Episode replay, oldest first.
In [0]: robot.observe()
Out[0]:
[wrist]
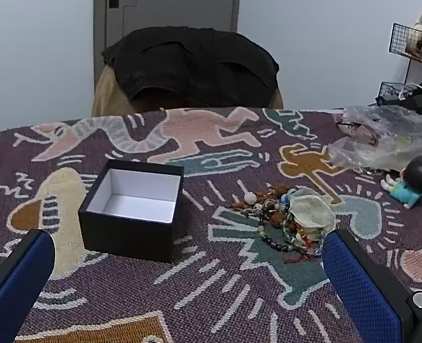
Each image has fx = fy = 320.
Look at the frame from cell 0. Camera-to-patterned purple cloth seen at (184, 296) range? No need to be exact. 32 centimetres
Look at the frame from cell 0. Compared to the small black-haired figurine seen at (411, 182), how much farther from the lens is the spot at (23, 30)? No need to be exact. 92 centimetres
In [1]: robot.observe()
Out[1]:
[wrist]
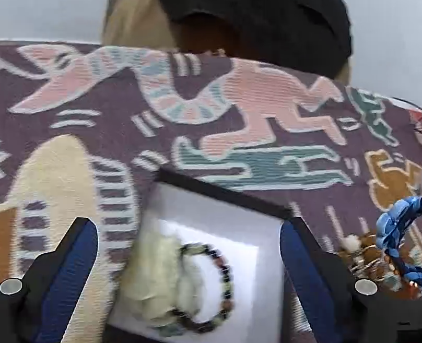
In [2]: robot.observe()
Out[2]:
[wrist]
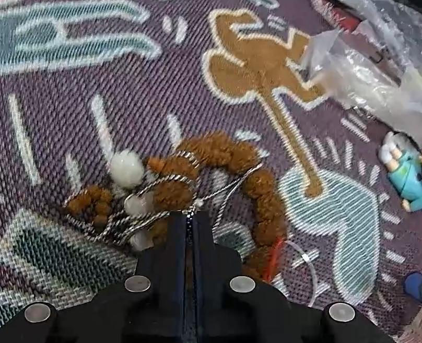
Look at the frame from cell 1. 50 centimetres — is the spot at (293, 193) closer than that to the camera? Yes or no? yes
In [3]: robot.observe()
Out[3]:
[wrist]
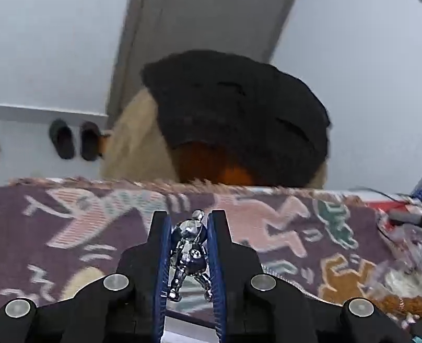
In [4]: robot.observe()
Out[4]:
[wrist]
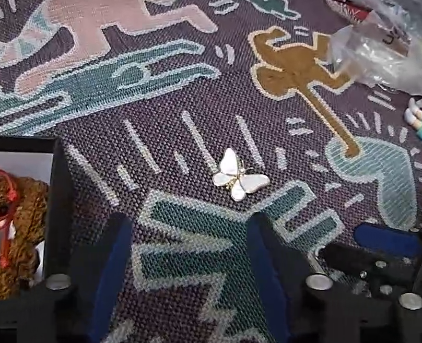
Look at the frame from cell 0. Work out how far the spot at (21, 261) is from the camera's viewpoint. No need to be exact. 9 centimetres
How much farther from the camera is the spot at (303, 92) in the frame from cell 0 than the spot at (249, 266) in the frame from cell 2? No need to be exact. 130 centimetres
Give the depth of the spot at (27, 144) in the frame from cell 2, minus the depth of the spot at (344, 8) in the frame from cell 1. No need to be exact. -50 centimetres
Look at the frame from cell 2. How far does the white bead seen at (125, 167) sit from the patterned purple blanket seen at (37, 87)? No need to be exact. 7 centimetres
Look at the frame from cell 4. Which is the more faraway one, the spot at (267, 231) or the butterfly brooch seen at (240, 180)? the butterfly brooch seen at (240, 180)
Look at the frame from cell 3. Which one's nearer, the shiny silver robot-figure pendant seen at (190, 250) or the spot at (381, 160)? the shiny silver robot-figure pendant seen at (190, 250)
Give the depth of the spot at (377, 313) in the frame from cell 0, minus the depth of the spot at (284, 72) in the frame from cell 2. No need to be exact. -20 centimetres
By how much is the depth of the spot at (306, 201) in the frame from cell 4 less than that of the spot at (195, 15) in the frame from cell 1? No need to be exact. 27 centimetres
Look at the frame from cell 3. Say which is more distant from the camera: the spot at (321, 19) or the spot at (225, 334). the spot at (321, 19)
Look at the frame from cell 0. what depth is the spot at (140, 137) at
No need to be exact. 60 centimetres
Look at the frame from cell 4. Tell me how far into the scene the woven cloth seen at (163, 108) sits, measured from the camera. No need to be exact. 26 centimetres
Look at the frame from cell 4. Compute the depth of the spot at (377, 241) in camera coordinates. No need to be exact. 22 centimetres
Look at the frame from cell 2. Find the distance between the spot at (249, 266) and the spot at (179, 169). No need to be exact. 7 centimetres
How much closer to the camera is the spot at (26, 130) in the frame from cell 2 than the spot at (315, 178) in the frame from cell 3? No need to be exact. 65 centimetres
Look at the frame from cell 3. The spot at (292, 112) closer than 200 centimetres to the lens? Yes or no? yes
